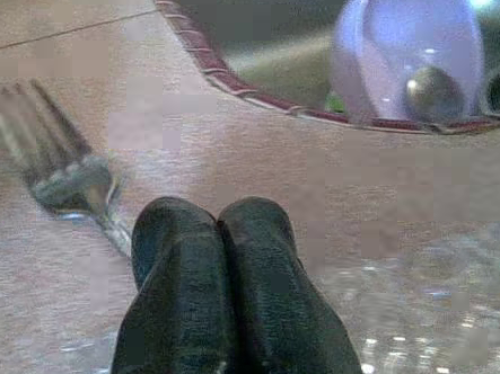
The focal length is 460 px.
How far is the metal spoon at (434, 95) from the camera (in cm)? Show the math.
Actual span ≈ 4.8 cm
Edge pixels: (405, 95), (462, 95)
Span in the image = 462 - 405 = 57 px
Depth = focal length × actual span / span in the image = 460 × 4.8 / 57 = 38.7 cm
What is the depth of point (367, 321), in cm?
10.2
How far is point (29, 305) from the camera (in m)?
0.116
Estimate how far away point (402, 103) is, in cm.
34.8
